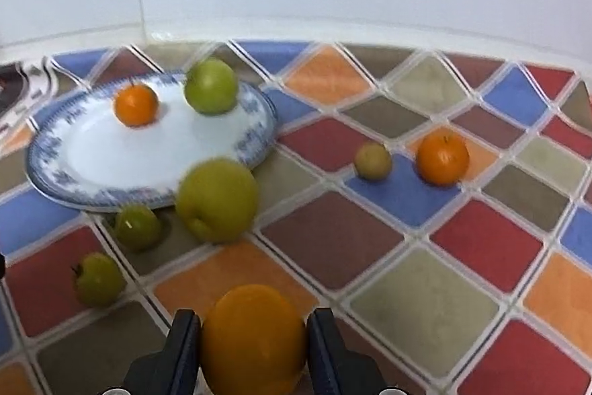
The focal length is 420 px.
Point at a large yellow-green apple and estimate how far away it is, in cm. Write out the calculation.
Position in the image: (218, 200)
Endpoints: (188, 230), (249, 170)
Size in the image = sqrt((249 - 188)^2 + (230 - 170)^2) = 86 px
Actual size ≈ 5.0 cm
Distance from the camera = focal length * actual size / size in the image = 420 * 5.0 / 86 = 24.4 cm
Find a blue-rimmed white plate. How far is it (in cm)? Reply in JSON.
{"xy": [45, 156], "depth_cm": 31.7}
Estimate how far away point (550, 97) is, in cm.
38.0
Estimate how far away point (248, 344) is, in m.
0.100
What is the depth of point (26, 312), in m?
0.214
